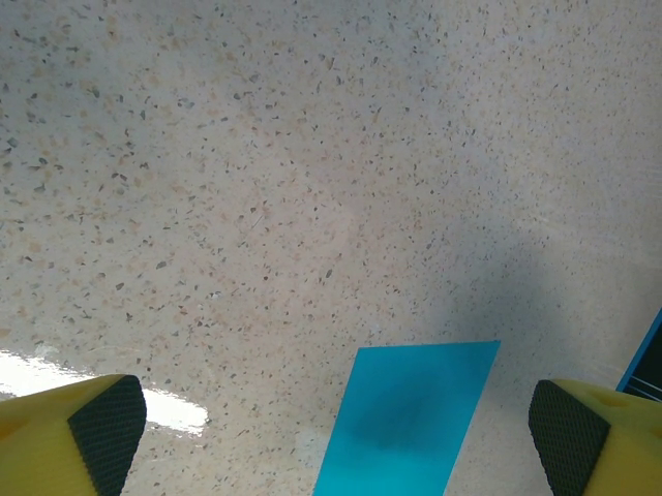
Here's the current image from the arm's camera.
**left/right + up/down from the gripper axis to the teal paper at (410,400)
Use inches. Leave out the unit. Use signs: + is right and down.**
(2.4, 7.4)

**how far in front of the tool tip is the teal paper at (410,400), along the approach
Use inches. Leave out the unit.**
6.7

